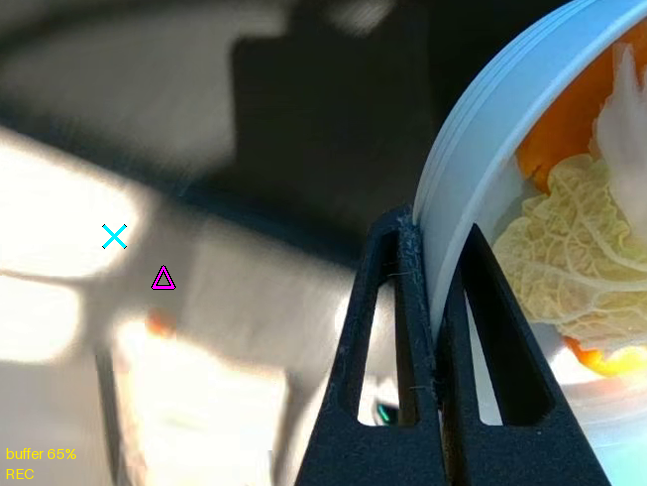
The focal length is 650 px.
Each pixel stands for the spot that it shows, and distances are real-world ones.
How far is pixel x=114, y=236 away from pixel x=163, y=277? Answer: about 0.8 inches
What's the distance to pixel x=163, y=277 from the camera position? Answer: about 8.0 inches
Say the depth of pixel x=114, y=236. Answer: about 7.8 inches
